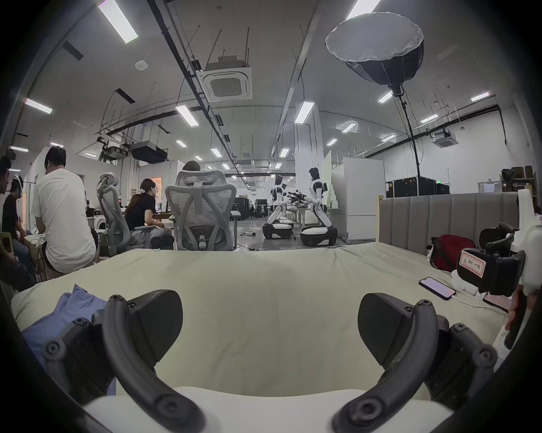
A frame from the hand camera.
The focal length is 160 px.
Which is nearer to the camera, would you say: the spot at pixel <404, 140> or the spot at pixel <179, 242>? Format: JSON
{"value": "spot at pixel <179, 242>"}
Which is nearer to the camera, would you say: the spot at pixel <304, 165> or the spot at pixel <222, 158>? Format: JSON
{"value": "spot at pixel <304, 165>"}
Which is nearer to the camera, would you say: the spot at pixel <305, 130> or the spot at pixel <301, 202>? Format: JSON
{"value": "spot at pixel <301, 202>"}
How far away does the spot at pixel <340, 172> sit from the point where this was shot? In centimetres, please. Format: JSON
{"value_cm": 321}
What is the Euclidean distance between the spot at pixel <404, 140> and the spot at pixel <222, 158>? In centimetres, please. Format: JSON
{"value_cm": 848}
